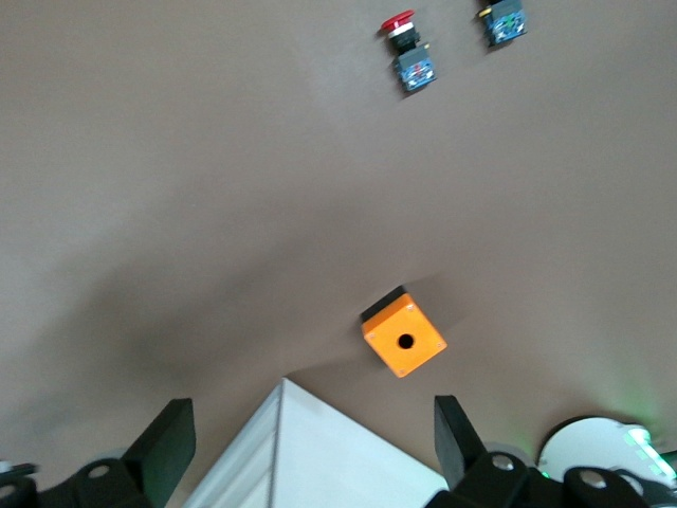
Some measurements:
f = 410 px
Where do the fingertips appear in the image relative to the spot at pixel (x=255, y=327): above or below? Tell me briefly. In the image, the fingertips are below the spot at pixel (x=255, y=327).
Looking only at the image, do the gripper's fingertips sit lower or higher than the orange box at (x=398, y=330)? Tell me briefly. The gripper's fingertips are lower in the image.
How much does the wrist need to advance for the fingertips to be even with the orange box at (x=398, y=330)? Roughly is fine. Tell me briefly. Looks like 327 mm.
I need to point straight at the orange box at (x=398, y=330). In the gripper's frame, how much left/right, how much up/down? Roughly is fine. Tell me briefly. Move 83 mm to the right and 69 mm down.
